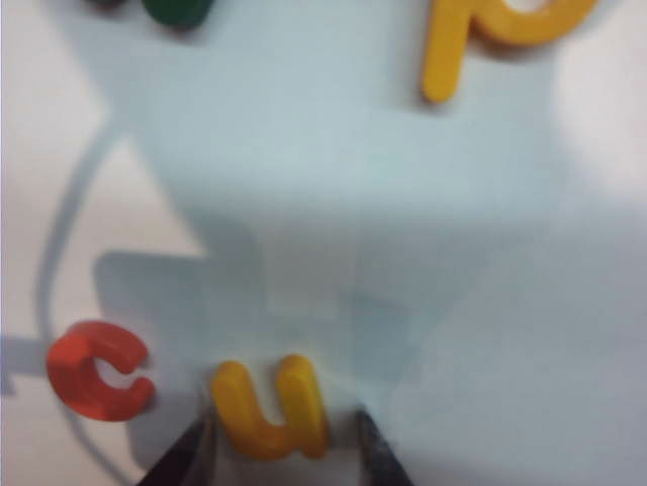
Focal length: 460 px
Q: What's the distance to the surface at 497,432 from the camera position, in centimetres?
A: 9.7
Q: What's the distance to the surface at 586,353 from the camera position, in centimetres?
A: 8.7
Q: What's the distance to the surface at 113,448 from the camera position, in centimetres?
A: 11.7
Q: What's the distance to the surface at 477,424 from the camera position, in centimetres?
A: 9.7
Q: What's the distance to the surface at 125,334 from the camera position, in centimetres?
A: 10.1
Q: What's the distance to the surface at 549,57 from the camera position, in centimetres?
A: 6.9
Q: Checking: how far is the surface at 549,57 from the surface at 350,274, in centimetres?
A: 4.8
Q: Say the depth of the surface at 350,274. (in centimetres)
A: 8.8
